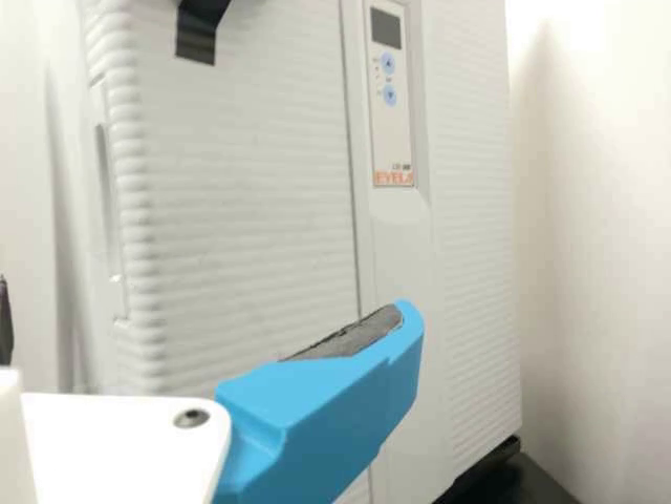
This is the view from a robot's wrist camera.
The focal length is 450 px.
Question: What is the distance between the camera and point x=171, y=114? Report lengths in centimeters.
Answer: It's roughly 15.6cm from the lens.

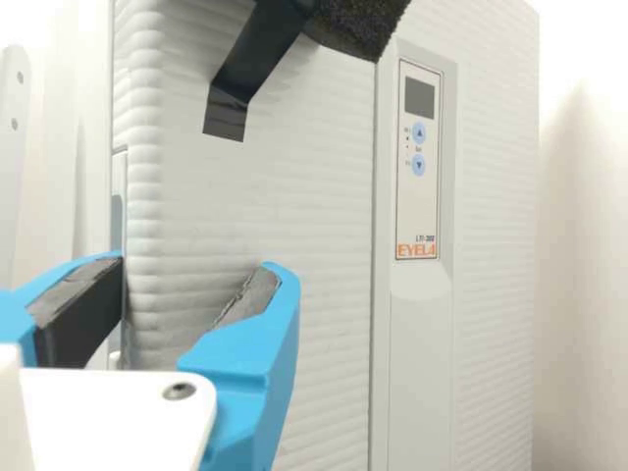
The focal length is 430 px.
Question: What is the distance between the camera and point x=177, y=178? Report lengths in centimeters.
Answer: It's roughly 12.3cm from the lens.

